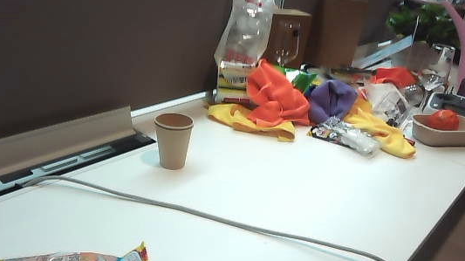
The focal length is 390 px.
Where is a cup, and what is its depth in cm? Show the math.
Position in the image: (173, 127)
Edge pixels: (174, 113), (174, 169)
Size in the image = 169 - 113 = 56 px
Real size ≈ 11.4 cm
Distance = focal length · real size / size in the image = 390 · 11.4 / 56 = 79.4 cm
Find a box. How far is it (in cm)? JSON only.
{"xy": [283, 15], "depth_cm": 111.5}
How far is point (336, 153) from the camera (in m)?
0.954
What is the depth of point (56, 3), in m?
0.730
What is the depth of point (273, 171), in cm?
84.9
